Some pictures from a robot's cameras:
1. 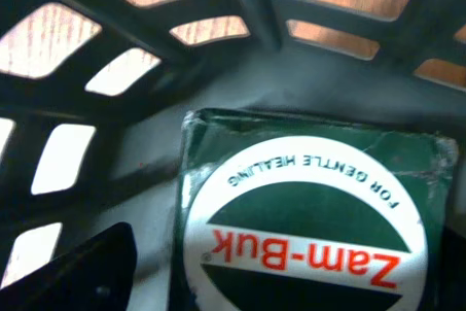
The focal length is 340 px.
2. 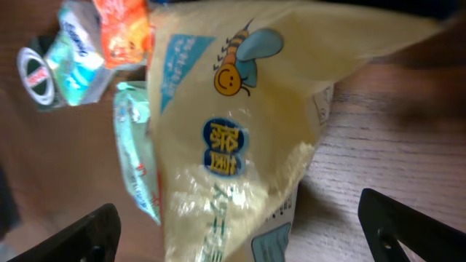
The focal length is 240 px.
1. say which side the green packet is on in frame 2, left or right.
left
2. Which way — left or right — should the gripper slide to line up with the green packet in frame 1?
right
